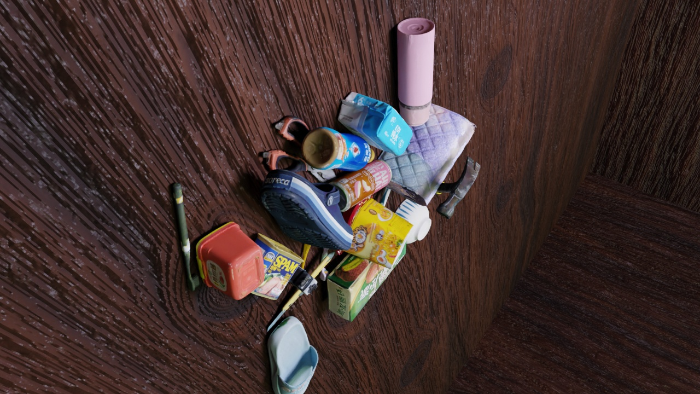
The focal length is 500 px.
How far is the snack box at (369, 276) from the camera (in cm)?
110.2
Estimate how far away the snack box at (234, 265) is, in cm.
73.2
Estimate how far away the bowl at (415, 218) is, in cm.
122.2
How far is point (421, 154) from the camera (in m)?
0.981
